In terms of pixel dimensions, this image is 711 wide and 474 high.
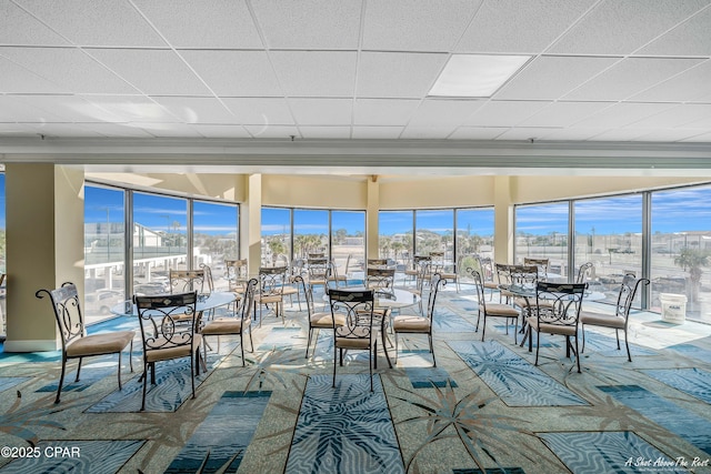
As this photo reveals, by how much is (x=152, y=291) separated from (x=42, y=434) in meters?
1.78

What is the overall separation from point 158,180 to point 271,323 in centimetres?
362

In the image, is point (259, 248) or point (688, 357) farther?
point (259, 248)

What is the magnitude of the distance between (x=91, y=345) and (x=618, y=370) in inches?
230

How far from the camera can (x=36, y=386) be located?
127 inches

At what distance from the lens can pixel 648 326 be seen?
5289mm

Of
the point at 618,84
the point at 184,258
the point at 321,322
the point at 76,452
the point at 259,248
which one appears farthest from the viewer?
the point at 259,248

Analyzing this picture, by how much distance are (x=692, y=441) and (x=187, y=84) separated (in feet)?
17.0

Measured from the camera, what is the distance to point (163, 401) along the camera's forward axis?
293 cm

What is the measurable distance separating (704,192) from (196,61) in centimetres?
819

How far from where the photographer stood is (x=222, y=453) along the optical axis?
7.40 ft

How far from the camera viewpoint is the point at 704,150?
180 inches

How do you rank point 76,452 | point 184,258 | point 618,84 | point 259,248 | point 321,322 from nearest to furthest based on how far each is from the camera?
point 76,452, point 618,84, point 321,322, point 184,258, point 259,248

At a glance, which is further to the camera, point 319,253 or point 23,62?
point 319,253

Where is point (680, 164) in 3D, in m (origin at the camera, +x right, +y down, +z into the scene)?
(4.97, -1.11, 4.65)

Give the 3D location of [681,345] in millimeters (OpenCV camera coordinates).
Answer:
(4753, 1587, 4430)

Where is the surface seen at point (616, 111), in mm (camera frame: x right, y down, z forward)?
(2910, -1402, 3395)

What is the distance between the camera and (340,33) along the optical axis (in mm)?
2111

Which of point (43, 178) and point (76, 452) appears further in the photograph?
point (43, 178)

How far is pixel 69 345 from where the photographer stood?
3066 mm

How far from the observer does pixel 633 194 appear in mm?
6410

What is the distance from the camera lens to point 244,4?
1.85 meters

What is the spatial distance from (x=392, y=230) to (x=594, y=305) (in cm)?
567
